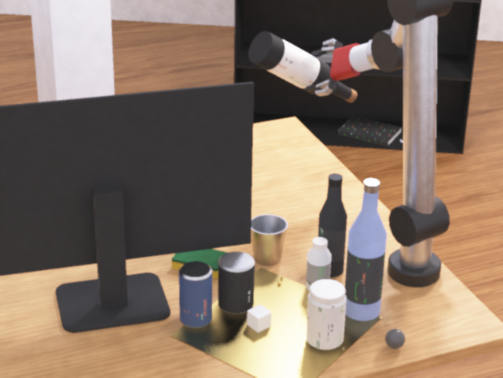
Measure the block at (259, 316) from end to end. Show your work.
True span ≈ 5.4 cm
Endpoints: (258, 332), (260, 305)
Span in pixels = √((260 − 258)² + (332 − 305)²) = 27 px
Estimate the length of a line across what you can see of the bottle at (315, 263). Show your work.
True span ≈ 4.7 cm
Endpoints: (307, 263), (330, 264)
Span in pixels = √((330 − 307)² + (264 − 263)²) = 23 px
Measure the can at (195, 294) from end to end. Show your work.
True span ≈ 13.3 cm
Endpoints: (195, 261), (195, 327)
Span in pixels = 327 − 261 = 66 px
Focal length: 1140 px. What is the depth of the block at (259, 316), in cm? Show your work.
Distance = focal length × true span ÷ span in pixels = 1140 × 5.4 ÷ 27 = 228.0 cm
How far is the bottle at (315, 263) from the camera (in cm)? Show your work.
Distance = focal length × true span ÷ span in pixels = 1140 × 4.7 ÷ 23 = 233.0 cm
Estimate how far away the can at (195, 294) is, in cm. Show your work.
Distance = focal length × true span ÷ span in pixels = 1140 × 13.3 ÷ 66 = 229.7 cm
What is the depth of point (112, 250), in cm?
225.9
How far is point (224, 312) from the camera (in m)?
2.334
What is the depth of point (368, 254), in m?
2.237
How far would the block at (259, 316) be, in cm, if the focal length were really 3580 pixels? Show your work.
Distance = focal length × true span ÷ span in pixels = 3580 × 5.4 ÷ 27 = 716.0 cm
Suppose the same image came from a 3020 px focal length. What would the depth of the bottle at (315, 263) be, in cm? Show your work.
Distance = focal length × true span ÷ span in pixels = 3020 × 4.7 ÷ 23 = 617.1 cm
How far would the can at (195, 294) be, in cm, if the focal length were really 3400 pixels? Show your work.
Distance = focal length × true span ÷ span in pixels = 3400 × 13.3 ÷ 66 = 685.2 cm
